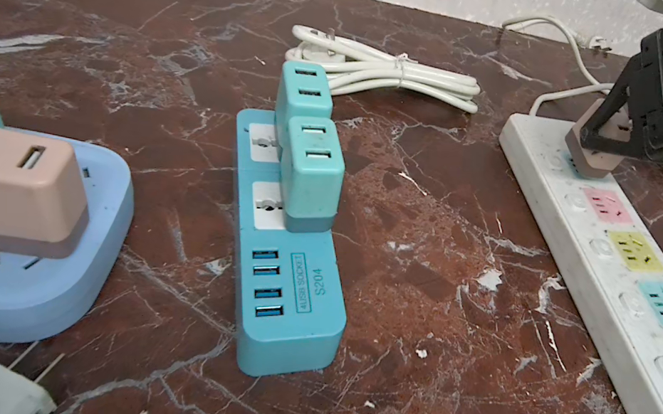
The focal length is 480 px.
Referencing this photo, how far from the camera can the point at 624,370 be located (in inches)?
10.49

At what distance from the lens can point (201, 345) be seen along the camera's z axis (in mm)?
256

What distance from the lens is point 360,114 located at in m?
0.407

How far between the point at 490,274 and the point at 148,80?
0.923ft

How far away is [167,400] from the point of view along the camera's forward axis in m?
0.237

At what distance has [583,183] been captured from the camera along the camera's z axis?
358 millimetres

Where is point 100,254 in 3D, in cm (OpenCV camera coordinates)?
(-10.5, 2.0, 25.0)

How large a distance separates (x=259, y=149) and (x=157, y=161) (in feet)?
0.230

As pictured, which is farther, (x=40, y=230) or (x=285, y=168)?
(x=285, y=168)

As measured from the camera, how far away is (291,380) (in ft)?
0.825

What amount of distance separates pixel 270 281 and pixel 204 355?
0.046m

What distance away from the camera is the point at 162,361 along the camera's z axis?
249mm

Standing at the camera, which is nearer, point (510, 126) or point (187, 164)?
point (187, 164)

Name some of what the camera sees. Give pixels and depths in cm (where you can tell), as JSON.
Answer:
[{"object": "teal strip", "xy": [289, 296], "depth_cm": 24.6}, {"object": "coiled white cable", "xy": [385, 70]}, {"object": "plug", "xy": [600, 168], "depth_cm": 34.6}, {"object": "power strip", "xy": [659, 296], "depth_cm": 29.3}]

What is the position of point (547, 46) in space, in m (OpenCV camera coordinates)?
(0.287, -0.199, 0.587)

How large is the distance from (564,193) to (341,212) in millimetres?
171

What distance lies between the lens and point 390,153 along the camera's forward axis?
38.2 centimetres

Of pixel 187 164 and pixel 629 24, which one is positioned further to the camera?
pixel 629 24
